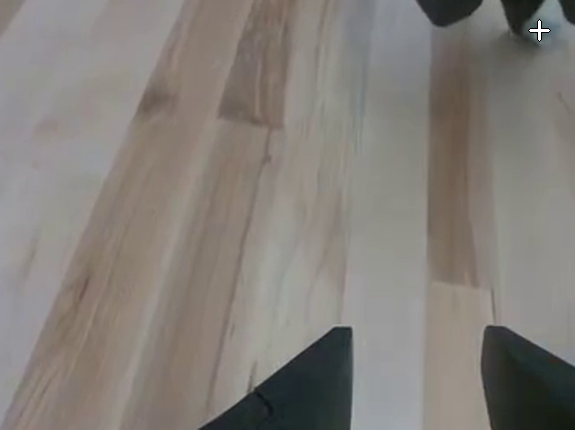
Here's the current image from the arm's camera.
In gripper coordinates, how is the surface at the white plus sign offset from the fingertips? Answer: Right: 12.7 centimetres, then up: 7.8 centimetres, then forward: 36.4 centimetres.
